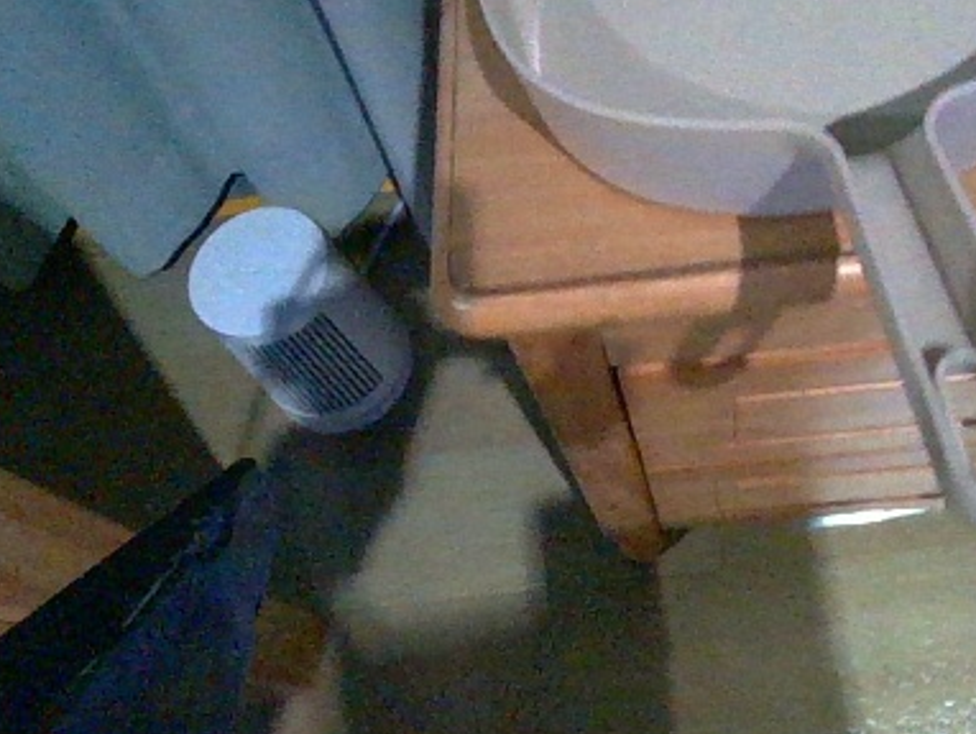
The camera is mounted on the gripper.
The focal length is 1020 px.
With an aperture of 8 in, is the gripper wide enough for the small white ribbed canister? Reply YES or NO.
YES
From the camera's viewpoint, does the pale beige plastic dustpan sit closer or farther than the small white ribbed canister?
closer
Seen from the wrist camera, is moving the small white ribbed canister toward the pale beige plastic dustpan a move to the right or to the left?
right
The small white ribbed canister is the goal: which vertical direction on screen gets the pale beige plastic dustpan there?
down
